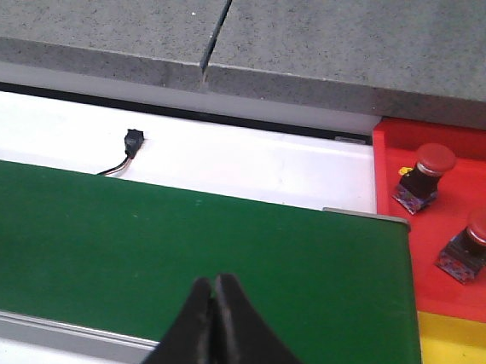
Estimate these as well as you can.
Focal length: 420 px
Question: If I add a logo on one half, which half keeps it off the red button located at (436,157), left or right?
A. left
B. right
Answer: A.

Question: If a tag for the gripper must sit beside it facing the red button located at (436,157), should it go on the gripper's left or right side?
A. right
B. left
Answer: A.

